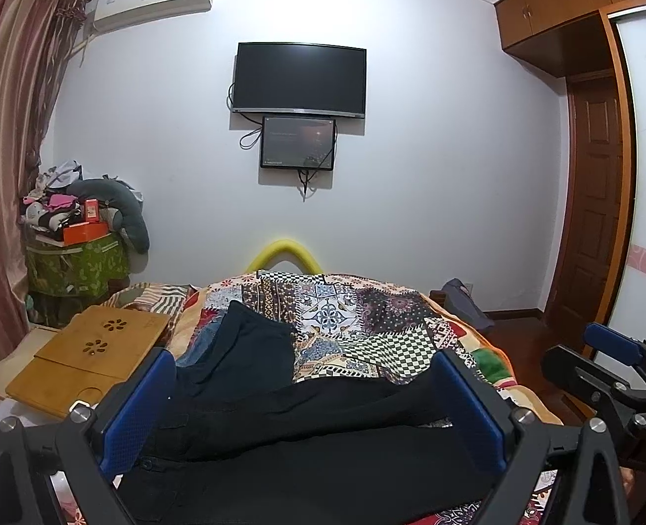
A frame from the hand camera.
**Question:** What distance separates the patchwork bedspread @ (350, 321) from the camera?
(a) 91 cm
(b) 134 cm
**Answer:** (a)

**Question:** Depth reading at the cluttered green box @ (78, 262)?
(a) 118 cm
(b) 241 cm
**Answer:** (a)

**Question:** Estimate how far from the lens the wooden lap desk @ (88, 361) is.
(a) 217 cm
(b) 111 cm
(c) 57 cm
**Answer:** (c)

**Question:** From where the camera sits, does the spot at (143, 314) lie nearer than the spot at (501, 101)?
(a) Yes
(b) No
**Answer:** (a)

